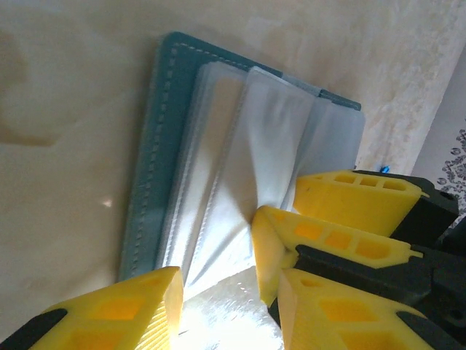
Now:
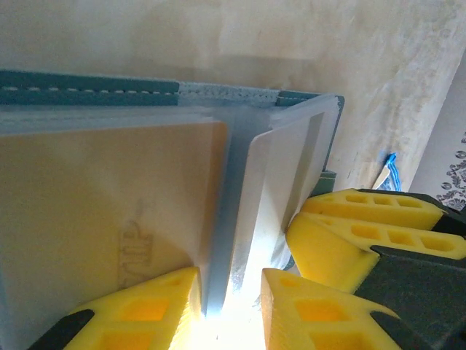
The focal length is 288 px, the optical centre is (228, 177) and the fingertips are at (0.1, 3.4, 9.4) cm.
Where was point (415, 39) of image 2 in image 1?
[407, 75]
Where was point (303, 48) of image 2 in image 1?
[338, 66]
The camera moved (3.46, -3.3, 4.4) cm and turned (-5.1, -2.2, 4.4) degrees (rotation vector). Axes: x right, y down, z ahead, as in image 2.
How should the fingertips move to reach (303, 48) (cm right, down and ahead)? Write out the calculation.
Same point in image 1: (338, 66)
Lens distortion: small
Without the rotation = (338, 66) rotated by (5.1, 2.2, -4.4) degrees = (345, 24)
Shift in x = 345 − 303 = 42 px
Pixels from centre = 345 − 228 = 117 px
Depth = (focal length × move right − pixels from centre × move ahead) / shift = (288 × 3.46 − 117 × 4.4) / 42 = (996.48 − 514.8) / 42 = 481.68 / 42 = 11.5 cm
Right of the camera = (x − centre x) × depth / focal length = (303 − 228) × 11.5 / 288 = 3.0 cm
Down from the camera = (y − centre y) × depth / focal length = (48 − 177) × 11.5 / 288 = -5.2 cm
Offset = (right, down, depth) − fingertips = (3.0, -5.2, 11.5) − (0.1, 3.4, 9.4) = (2.9, -8.6, 2.1) cm
If I closed now, would that point be between the fingertips? no
